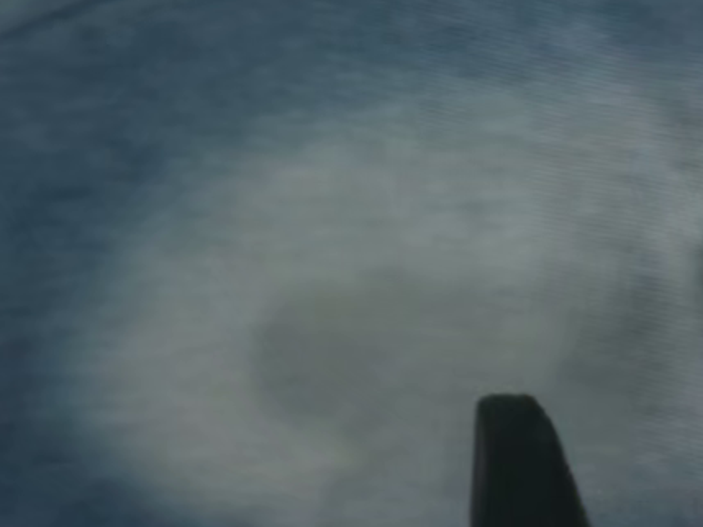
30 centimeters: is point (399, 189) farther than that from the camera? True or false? False.
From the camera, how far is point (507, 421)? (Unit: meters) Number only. 0.118
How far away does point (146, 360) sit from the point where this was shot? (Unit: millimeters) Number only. 193
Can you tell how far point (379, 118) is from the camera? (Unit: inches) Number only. 8.0
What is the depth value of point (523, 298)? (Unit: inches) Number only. 7.6
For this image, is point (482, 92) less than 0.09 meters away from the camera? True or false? False.
